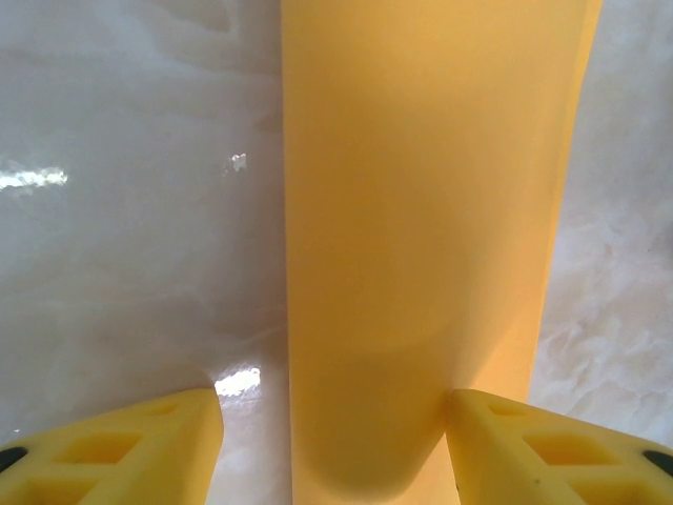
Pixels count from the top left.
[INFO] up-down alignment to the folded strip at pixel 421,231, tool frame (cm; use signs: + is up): 4
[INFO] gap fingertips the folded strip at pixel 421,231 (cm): 4
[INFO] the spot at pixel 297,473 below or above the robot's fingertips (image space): below
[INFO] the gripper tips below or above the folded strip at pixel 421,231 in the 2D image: below
